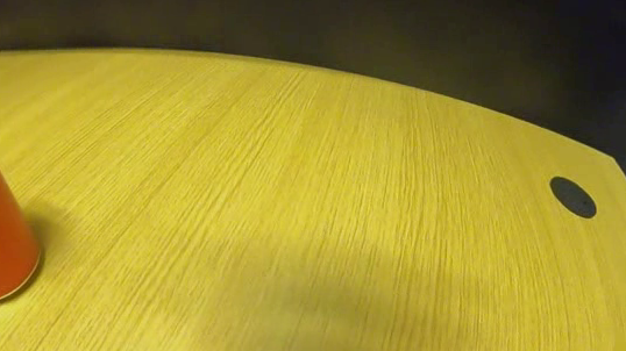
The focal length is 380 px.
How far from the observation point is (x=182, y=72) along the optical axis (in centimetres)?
35.9

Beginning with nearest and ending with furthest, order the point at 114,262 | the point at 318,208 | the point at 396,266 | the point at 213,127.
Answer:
the point at 114,262
the point at 396,266
the point at 318,208
the point at 213,127

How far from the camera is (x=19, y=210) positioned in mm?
143

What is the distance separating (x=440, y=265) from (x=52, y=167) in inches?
10.57

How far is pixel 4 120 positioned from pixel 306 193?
298mm

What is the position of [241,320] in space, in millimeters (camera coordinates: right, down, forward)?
(-31, 76, 157)

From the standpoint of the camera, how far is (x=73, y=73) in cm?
34.9

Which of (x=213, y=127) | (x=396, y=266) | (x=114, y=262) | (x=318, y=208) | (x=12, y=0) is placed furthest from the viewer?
(x=12, y=0)

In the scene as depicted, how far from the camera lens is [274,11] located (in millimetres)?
350

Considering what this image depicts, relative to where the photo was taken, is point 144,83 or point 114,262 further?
point 144,83

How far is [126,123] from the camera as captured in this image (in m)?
0.27

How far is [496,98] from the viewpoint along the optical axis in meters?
0.38

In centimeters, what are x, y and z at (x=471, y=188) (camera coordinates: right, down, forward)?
(12.2, 0.8, 26.7)

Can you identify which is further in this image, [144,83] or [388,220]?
[144,83]

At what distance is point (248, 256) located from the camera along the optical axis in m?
0.19

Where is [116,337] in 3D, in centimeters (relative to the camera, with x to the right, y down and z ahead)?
(-8.6, 8.3, 13.6)

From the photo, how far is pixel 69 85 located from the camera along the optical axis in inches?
12.76

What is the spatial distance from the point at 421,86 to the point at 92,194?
349 mm

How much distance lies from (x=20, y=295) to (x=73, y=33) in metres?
0.42

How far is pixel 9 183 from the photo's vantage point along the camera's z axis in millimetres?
201

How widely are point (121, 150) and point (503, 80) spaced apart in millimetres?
381

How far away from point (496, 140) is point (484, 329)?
23.1cm

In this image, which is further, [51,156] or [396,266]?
[51,156]
